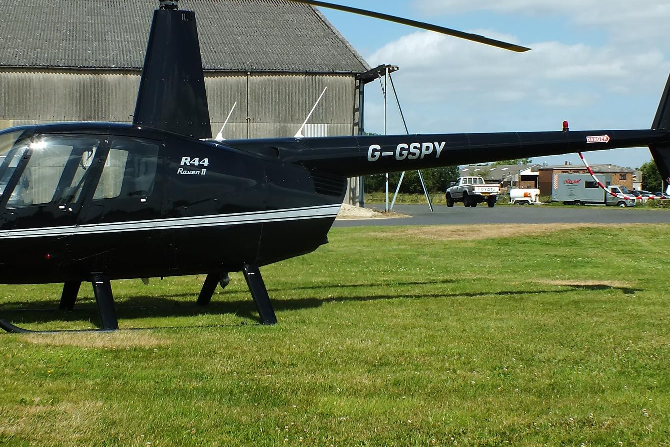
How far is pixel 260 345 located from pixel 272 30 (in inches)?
1504

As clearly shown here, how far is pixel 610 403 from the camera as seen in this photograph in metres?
6.78

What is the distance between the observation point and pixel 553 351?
875cm

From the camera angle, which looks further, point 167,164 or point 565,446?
point 167,164

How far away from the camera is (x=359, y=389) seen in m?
7.04

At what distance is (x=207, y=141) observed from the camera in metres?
10.3

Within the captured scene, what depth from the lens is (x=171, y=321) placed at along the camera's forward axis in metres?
10.4

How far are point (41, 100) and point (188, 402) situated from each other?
36.3m

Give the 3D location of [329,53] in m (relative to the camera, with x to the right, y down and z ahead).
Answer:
(-0.30, -9.16, 43.76)

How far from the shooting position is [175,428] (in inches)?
231

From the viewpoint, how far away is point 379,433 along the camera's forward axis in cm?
590

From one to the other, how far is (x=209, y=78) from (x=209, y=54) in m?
1.69

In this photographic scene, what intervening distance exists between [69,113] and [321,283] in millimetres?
28826

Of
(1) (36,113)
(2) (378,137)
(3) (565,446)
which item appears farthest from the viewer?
(1) (36,113)

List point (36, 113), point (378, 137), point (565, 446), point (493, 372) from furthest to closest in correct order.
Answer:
point (36, 113)
point (378, 137)
point (493, 372)
point (565, 446)

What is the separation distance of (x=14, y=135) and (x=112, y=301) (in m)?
2.24

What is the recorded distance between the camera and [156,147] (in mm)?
9732

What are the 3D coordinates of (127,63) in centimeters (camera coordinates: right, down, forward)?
(-1035, -797, 4009)

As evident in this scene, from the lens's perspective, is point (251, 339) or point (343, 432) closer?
point (343, 432)

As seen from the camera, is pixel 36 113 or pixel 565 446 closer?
pixel 565 446

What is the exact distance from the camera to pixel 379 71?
131 feet

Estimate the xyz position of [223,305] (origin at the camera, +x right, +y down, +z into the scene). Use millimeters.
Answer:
(-1626, 1198, 11921)

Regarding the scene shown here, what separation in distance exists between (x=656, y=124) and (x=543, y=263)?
594cm
